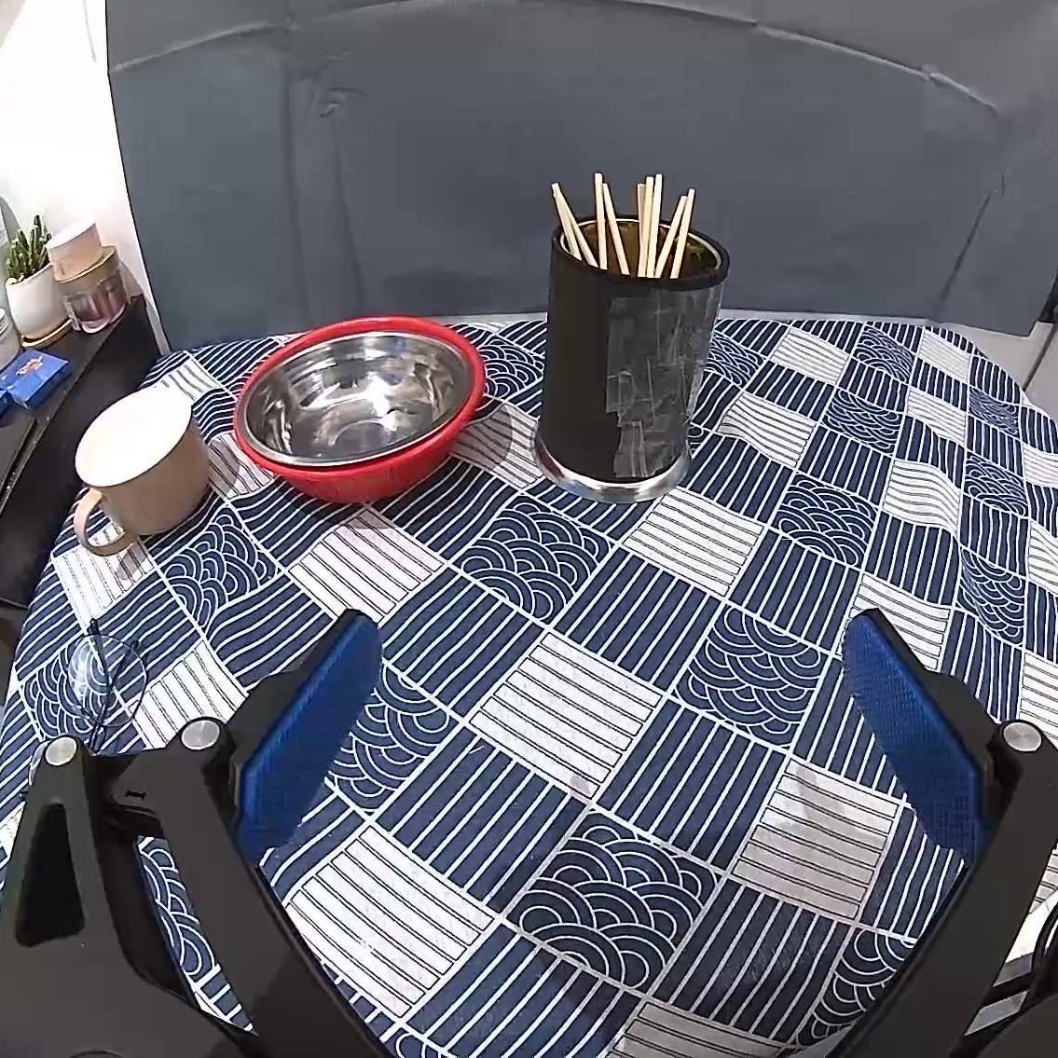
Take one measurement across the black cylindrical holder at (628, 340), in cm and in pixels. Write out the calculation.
Actual span: about 9.7 cm
Opposite edges: (544, 357), (701, 370)
Apparent span = sqrt((701 - 544)^2 + (370 - 357)^2) = 158 px
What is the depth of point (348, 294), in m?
0.493
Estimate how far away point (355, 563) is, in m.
0.325
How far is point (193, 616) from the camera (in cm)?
27.3
